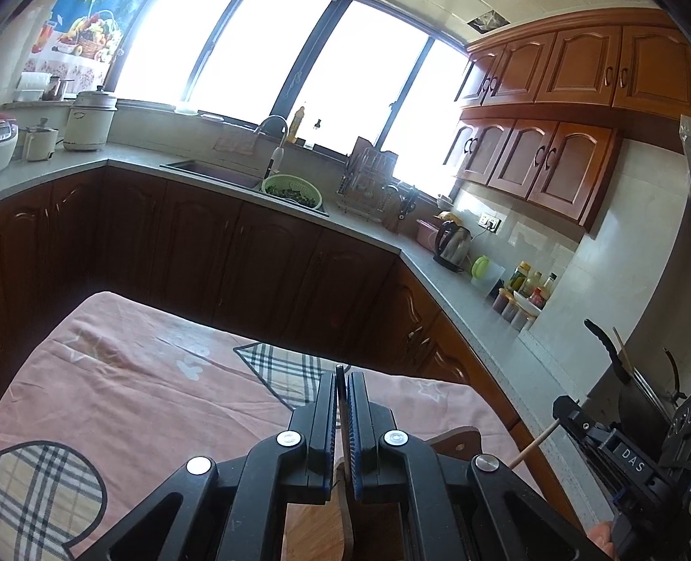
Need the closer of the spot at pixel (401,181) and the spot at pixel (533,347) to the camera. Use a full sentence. Looking at the spot at pixel (401,181) and the spot at pixel (533,347), the camera sits closer to the spot at pixel (533,347).
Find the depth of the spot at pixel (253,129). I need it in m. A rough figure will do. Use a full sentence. Seen from the camera, the spot at pixel (253,129) lies at a depth of 1.4 m.
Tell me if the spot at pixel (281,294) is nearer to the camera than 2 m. yes
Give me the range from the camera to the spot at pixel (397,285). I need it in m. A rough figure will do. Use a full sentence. Relative to the camera, the spot at pixel (397,285) sits at a depth of 1.2 m.
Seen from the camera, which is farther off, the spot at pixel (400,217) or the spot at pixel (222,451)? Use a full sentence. Of the spot at pixel (400,217) and the spot at pixel (222,451), the one with the larger depth is the spot at pixel (400,217).
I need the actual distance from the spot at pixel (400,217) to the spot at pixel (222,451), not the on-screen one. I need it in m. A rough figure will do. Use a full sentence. From the spot at pixel (400,217) to the spot at pixel (222,451) it is 1.5 m.
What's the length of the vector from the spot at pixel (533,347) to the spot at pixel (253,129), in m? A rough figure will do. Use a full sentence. distance from the spot at pixel (533,347) to the spot at pixel (253,129) is roughly 1.6 m
